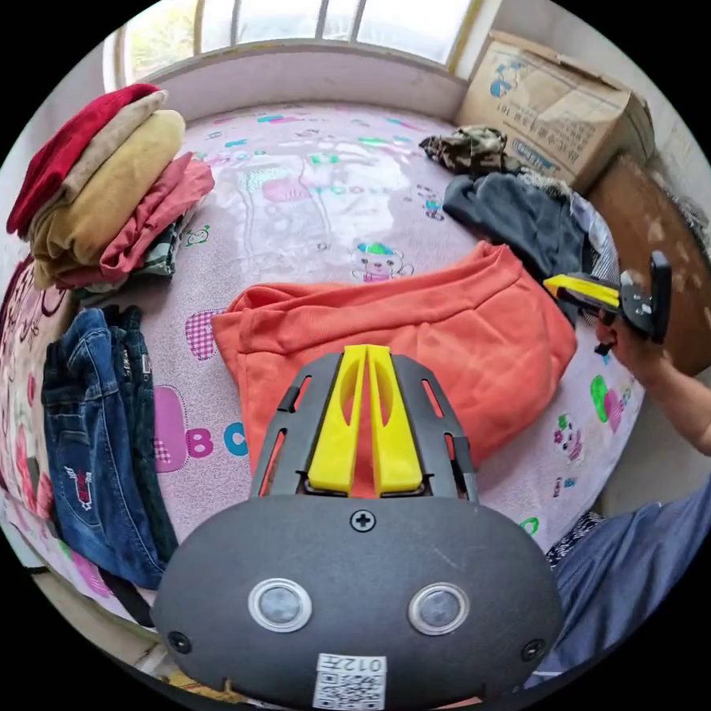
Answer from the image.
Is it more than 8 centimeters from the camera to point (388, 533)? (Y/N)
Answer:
N
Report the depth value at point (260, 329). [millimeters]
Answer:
283 millimeters from the camera.
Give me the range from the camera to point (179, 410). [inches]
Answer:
10.9 inches or so.
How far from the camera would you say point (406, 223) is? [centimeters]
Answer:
I'd estimate 48.6 centimeters.
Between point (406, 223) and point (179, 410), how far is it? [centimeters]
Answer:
It's about 60.7 centimeters.
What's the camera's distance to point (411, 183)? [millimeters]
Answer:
574 millimeters or so.
